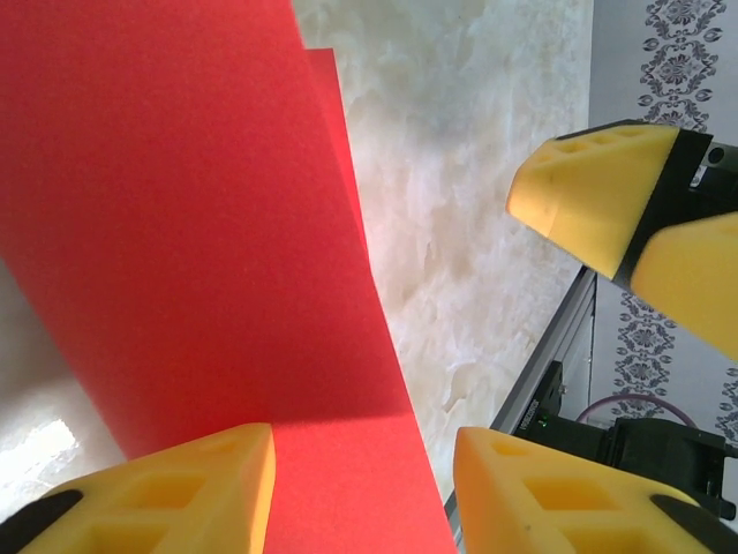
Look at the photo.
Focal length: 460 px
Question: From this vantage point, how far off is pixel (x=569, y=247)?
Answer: 15.1 centimeters

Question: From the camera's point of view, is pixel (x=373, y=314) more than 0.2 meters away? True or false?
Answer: false

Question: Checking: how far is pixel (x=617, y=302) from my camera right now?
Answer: 65.7 centimeters

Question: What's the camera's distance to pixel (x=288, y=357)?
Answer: 9.4 centimeters

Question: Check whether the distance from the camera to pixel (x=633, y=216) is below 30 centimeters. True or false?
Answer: true

